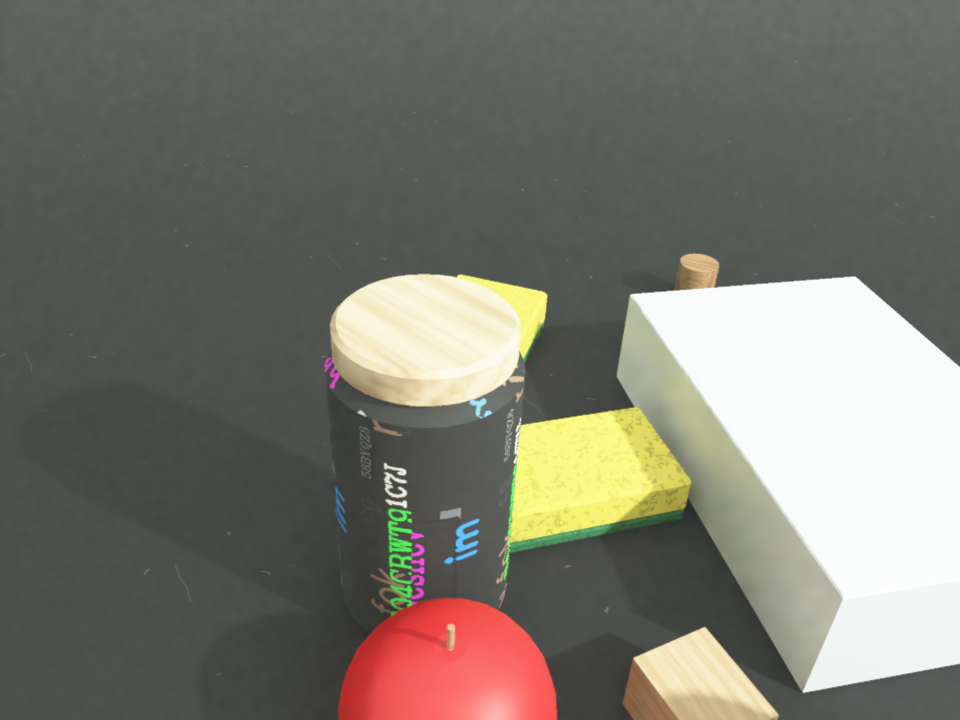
Query: Of the jar @ (423, 442) and the box @ (814, 464), which has the smaller depth?
Result: jar
Query: Of the point at (43, 44) and the point at (870, 375), which has the smaller depth?
Result: point at (870, 375)
Query: Of the point at (135, 626) and the point at (231, 391), which has the smaller depth?
Result: point at (135, 626)
Query: Of the point at (540, 497) and the point at (198, 215), which has the smaller depth?
Result: point at (540, 497)
Query: Of the point at (655, 674) and the sponge @ (593, 479), which has the smaller depth?
Result: point at (655, 674)
Query: Measure how far the sponge @ (593, 479) and the box @ (814, 464) are from each other. Give it in centimeters. Round it. Just the number.
Result: 10
Query: Quick check: how far is the point at (135, 626) from the point at (231, 391) (centimeters)? Round it. Just the number.
Result: 17
